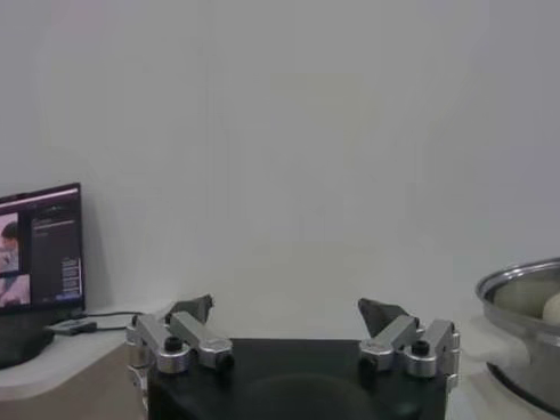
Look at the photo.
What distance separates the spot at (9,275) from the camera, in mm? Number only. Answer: 759
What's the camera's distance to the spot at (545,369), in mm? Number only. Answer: 290
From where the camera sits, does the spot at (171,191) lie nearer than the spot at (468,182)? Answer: No
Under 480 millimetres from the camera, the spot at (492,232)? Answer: No
